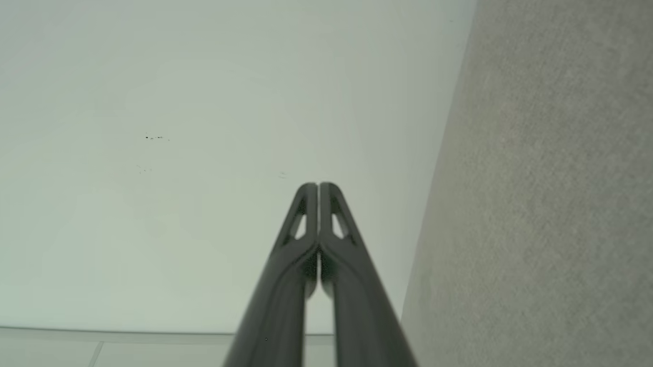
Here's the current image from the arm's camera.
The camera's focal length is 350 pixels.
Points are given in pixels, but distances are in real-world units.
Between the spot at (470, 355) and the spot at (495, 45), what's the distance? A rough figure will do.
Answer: Best guess: 26 cm.
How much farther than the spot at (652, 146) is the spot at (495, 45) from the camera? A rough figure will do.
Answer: Estimated 12 cm.
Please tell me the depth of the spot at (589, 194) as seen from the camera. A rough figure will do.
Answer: Approximately 18 cm.
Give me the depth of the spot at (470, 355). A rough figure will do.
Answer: Approximately 31 cm.
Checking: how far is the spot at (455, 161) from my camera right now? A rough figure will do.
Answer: It's roughly 34 cm from the lens.
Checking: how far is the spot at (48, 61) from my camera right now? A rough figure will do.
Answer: Roughly 46 cm.
